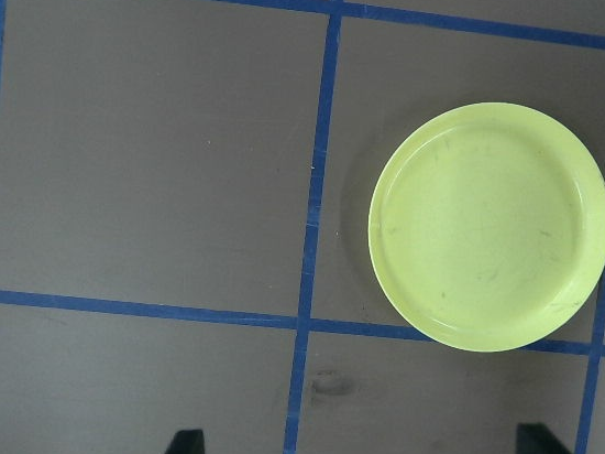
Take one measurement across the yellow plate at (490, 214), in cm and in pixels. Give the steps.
True size ≈ 18.5 cm
Opposite edges: (489, 103), (489, 350)
Apparent size = 350 − 103 = 247 px
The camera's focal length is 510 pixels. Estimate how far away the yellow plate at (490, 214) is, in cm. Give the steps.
Depth = focal length × true size / apparent size = 510 × 18.5 / 247 = 38.2 cm
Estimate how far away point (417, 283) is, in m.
0.390
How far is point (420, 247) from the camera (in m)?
0.388
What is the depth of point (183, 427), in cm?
39.5
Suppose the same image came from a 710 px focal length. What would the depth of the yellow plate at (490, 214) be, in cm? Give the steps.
Depth = focal length × true size / apparent size = 710 × 18.5 / 247 = 53.2 cm
